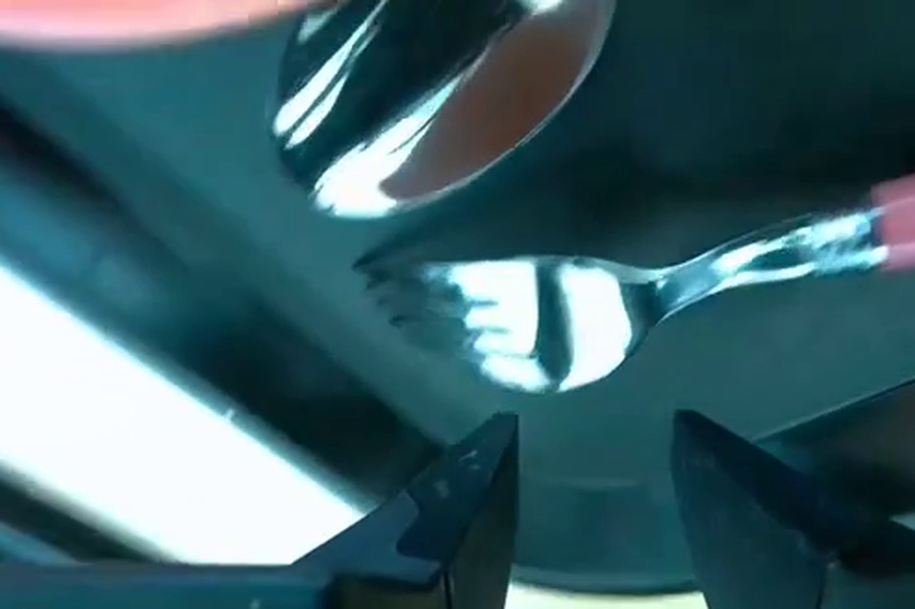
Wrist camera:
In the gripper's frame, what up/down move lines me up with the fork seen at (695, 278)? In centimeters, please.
Go 2.7 centimeters up.
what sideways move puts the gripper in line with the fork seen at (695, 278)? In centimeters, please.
I'd say 1.8 centimeters right.
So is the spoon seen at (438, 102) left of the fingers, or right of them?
The spoon seen at (438, 102)? left.
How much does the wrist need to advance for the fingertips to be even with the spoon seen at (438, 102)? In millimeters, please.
Around 18 millimeters to go.
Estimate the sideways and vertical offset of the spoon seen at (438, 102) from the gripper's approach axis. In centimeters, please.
It's 3.0 centimeters left and 5.9 centimeters up.
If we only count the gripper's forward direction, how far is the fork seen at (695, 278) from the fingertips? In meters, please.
Approximately 0.016 meters.
